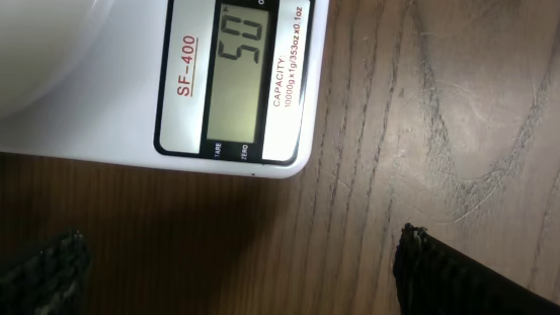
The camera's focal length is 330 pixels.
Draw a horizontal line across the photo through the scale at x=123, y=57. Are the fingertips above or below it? below
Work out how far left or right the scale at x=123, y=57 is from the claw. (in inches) left by 1.7 inches
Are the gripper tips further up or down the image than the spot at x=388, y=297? up
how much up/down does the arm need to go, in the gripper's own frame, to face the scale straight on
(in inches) up by 1.8 inches
